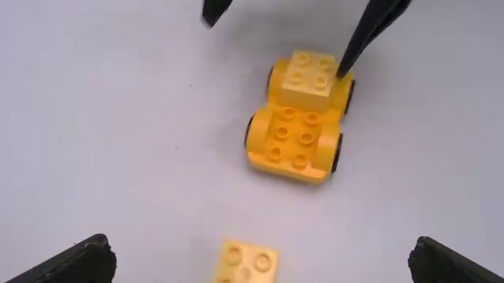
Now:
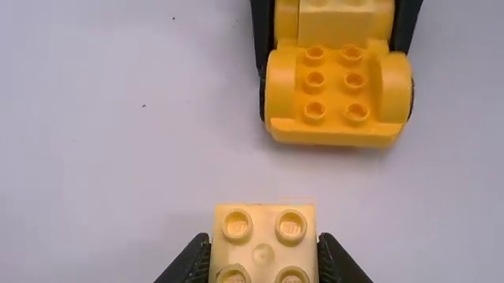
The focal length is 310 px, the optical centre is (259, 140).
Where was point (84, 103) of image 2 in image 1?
[143, 135]
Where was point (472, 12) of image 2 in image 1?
[429, 68]
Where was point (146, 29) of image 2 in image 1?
[183, 75]
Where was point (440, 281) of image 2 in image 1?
[371, 265]
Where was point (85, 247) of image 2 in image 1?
[152, 235]
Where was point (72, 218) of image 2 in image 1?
[142, 217]
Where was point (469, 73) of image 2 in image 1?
[417, 121]
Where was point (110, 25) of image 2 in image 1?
[157, 71]
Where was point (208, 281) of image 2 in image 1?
on the gripper
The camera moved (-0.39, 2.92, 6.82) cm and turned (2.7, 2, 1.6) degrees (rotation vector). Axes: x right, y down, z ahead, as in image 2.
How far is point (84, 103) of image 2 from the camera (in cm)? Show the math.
In image 1: (143, 135)
Lens distortion: small
Corrected for the turn = (143, 135) rotated by (-2.7, -2, -1.6) degrees = (131, 153)
Disparity in y = 153 - 103 = 50 px
Pixels from centre = 153 - 140 = 13 px
Depth = (focal length × move down - pixels from centre × move ahead) / disparity = (310 × 2.92 - 13 × 6.82) / 50 = (905.2 - 88.66) / 50 = 816.54 / 50 = 16.3 cm
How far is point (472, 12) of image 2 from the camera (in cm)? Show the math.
In image 1: (429, 68)
Lens distortion: small
Corrected for the turn = (429, 68) rotated by (-2.7, -2, -1.6) degrees = (412, 80)
Disparity in y = 80 - 12 = 68 px
Pixels from centre = 80 - 140 = -60 px
Depth = (focal length × move down - pixels from centre × move ahead) / disparity = (310 × 2.92 - (-60) × 6.82) / 68 = (905.2 - (-409.2)) / 68 = 1314.4 / 68 = 19.3 cm
